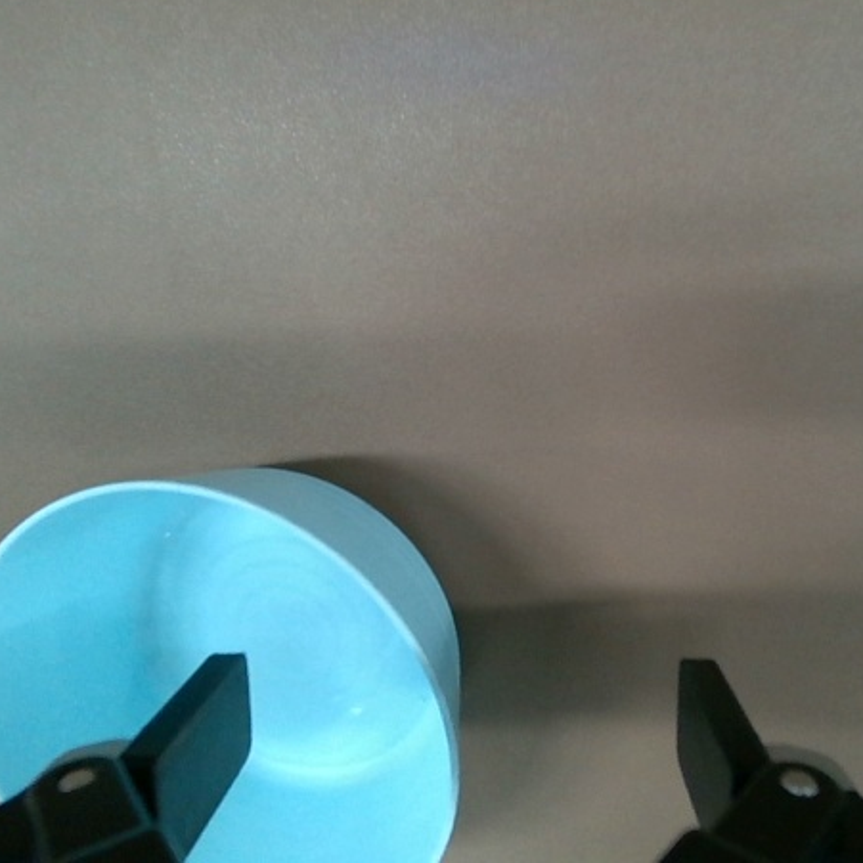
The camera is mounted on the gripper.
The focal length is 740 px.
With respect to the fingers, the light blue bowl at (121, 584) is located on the left.
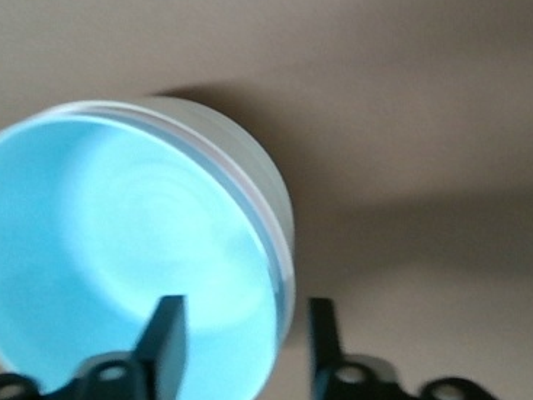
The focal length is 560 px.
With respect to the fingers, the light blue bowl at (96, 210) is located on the left.
